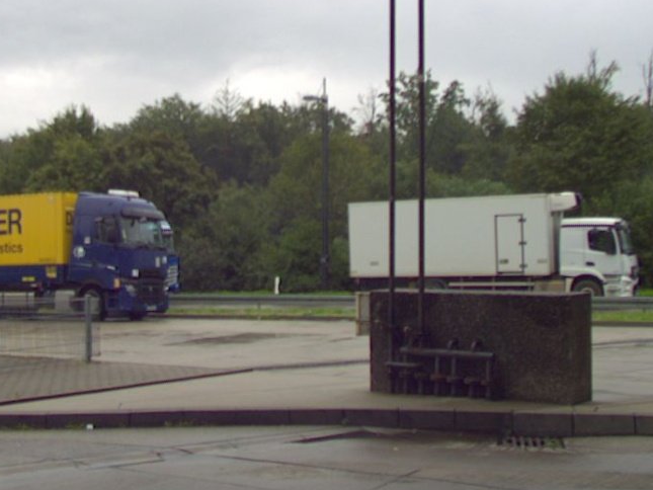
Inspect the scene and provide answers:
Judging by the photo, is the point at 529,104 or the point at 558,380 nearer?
the point at 558,380

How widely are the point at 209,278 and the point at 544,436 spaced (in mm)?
41559

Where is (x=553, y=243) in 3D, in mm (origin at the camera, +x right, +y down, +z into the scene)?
(7858, -39, 37405)

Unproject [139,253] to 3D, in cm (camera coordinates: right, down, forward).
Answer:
(-571, 25, 3028)

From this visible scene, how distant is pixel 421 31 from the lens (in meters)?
10.6

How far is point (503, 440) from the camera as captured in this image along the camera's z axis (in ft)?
30.8

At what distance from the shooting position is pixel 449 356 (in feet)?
34.3

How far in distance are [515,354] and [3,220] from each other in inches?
979

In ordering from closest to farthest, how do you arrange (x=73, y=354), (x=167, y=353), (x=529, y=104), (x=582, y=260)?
(x=73, y=354)
(x=167, y=353)
(x=582, y=260)
(x=529, y=104)

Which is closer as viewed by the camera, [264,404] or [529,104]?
[264,404]

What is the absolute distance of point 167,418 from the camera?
30.8 ft

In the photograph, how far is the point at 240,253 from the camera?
52.6m

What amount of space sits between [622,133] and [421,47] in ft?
119

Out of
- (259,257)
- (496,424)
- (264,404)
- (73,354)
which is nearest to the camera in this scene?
(496,424)

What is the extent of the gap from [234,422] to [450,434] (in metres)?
1.97

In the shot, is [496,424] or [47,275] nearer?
[496,424]

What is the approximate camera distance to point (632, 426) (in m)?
9.32

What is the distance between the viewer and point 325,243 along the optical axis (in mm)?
44833

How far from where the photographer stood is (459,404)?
999cm

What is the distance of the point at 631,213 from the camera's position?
43.0 m

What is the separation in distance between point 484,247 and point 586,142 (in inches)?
417

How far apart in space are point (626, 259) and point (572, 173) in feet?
27.8

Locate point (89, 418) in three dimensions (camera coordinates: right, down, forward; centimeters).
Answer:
(-223, 159, 929)
